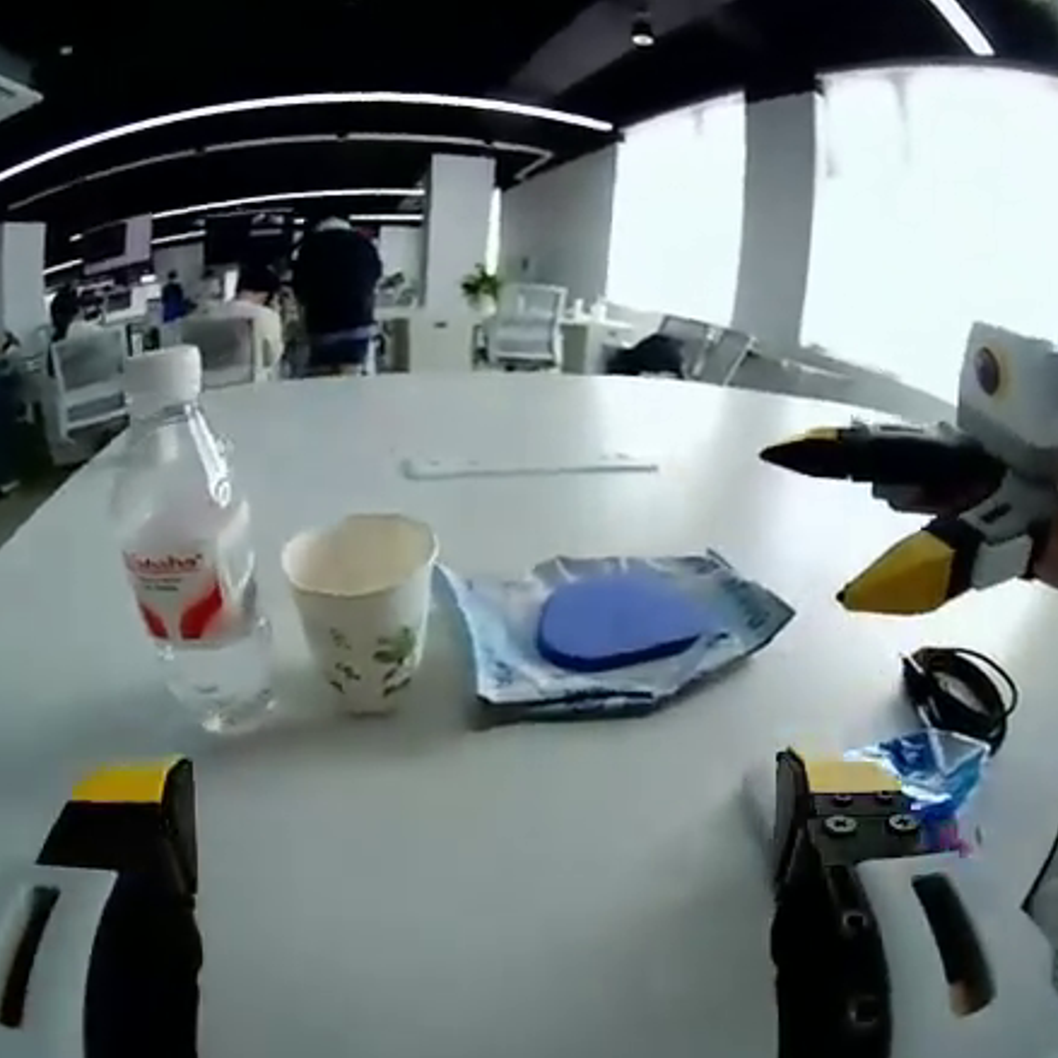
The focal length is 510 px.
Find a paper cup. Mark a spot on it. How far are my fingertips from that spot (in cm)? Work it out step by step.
Where the fingertips would meet: pixel (458, 742), depth ≈ 12.4 cm
Paper cup: pixel (357, 572), depth ≈ 25.5 cm
Forward = object depth − fingertip depth = 25.5 − 12.4 = 13.1 cm
Right of the fingertips ≈ -5.4 cm
Down from the fingertips ≈ -3.7 cm
Distance = √(forward² + right² + down²) = √(13.1² + (-5.4)² + (-3.7)²) = 14.6 cm
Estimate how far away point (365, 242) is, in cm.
217.8
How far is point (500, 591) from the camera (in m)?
0.318
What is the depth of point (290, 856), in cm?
16.9
